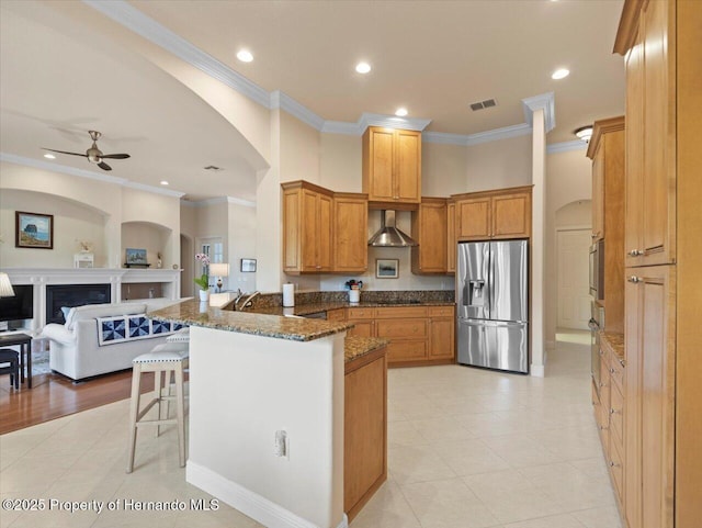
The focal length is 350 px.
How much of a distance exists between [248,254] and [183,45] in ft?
23.1

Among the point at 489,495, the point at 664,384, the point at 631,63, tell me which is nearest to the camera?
the point at 664,384

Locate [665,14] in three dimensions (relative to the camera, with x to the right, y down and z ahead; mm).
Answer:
(1040, -824, 1145)

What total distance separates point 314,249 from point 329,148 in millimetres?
1650

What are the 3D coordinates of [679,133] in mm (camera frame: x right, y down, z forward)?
(1041, -414, 1097)

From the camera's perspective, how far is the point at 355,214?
488 centimetres

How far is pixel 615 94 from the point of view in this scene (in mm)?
4199

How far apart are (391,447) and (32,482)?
2.35 m

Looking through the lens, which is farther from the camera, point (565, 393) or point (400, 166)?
point (400, 166)

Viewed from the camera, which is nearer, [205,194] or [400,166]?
[400,166]

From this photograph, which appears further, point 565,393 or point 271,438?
point 565,393

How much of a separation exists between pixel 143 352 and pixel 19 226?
4289mm

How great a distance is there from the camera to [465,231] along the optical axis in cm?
481

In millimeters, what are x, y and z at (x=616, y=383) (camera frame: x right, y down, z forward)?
(1479, 665, 1924)

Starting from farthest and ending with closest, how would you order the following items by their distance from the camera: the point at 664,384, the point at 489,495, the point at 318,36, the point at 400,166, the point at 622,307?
the point at 400,166 → the point at 318,36 → the point at 622,307 → the point at 489,495 → the point at 664,384

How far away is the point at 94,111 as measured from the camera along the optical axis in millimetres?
4430

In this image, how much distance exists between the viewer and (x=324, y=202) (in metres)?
4.62

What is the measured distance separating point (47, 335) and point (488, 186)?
6.42 m

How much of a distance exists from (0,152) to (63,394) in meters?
4.97

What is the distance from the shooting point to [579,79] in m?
3.89

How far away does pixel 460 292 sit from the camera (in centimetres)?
478

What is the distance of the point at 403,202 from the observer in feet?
16.2

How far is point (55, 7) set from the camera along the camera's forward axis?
240 cm
